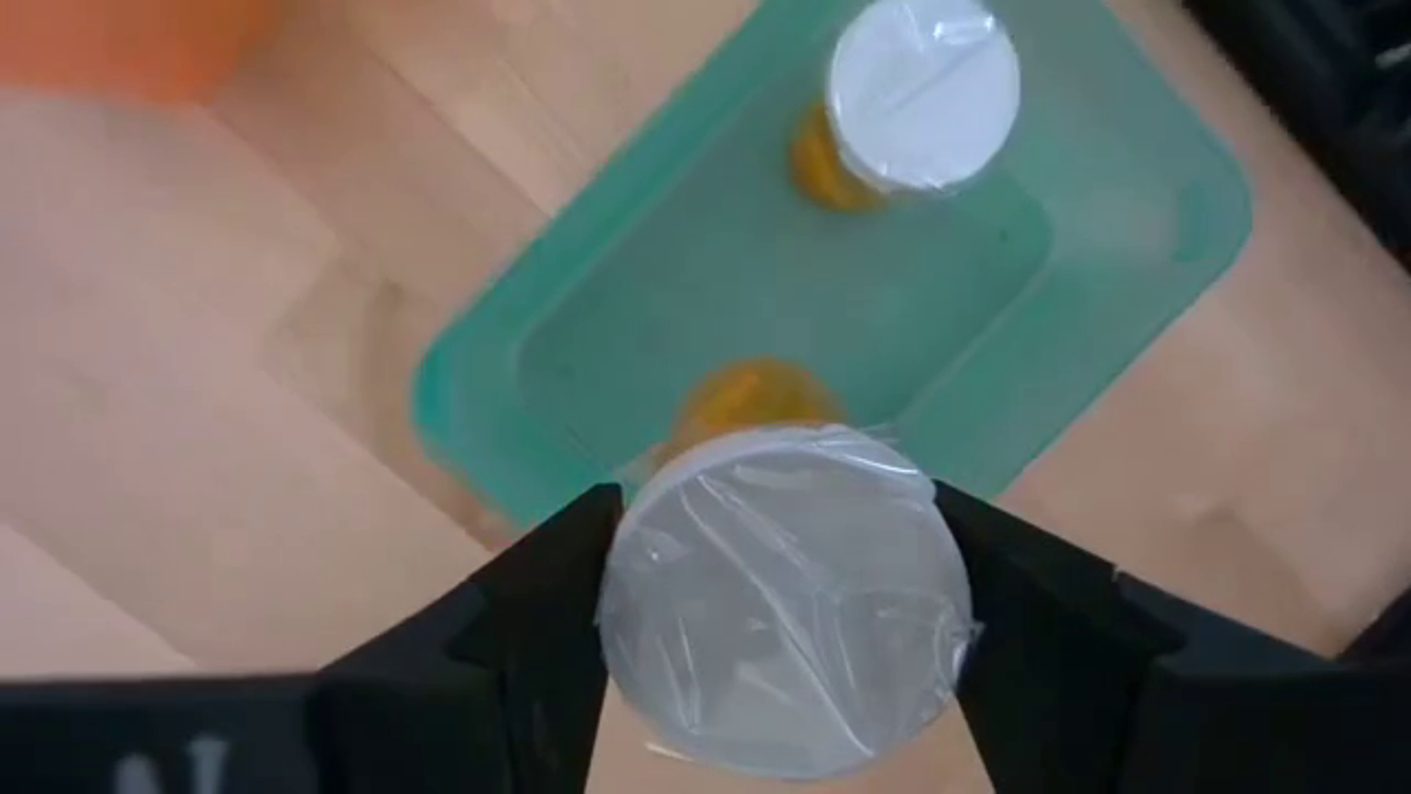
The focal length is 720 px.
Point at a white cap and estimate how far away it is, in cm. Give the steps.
Pixel: (922, 73)
Opposite edges: (827, 95), (1019, 95)
Apparent size = 1019 - 827 = 192 px
True size ≈ 4.6 cm
Depth = focal length · true size / apparent size = 720 · 4.6 / 192 = 17.2 cm
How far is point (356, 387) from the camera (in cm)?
23.4
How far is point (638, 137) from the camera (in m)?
0.232
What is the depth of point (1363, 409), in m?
0.264
